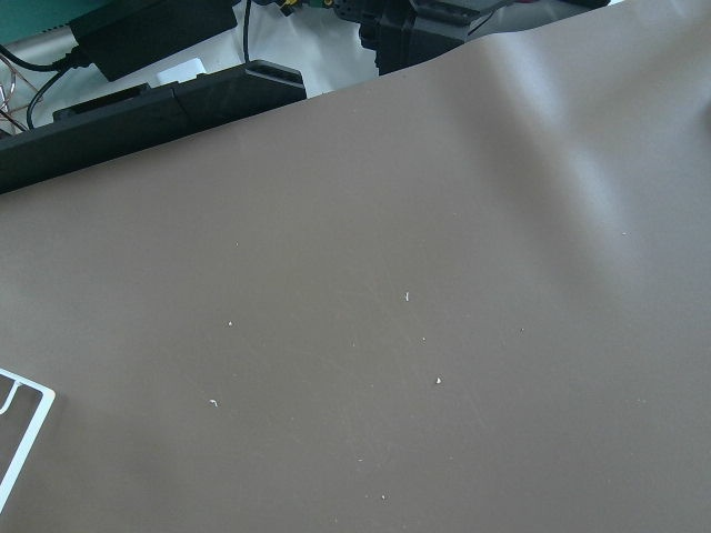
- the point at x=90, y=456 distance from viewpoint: 40.0 centimeters
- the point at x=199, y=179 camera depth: 45.6 centimeters
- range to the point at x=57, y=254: 44.1 centimeters
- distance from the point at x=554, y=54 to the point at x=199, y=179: 34.6 centimeters
